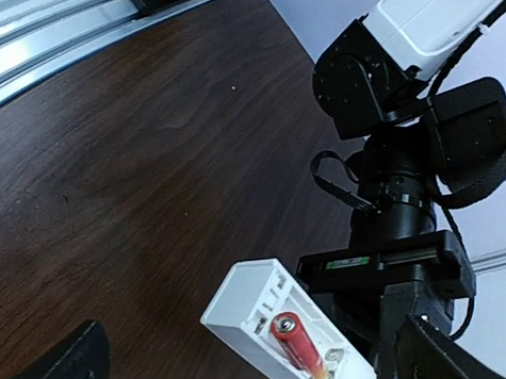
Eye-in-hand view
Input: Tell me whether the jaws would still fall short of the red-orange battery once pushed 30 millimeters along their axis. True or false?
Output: False
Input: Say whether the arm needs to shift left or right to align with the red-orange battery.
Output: Right!
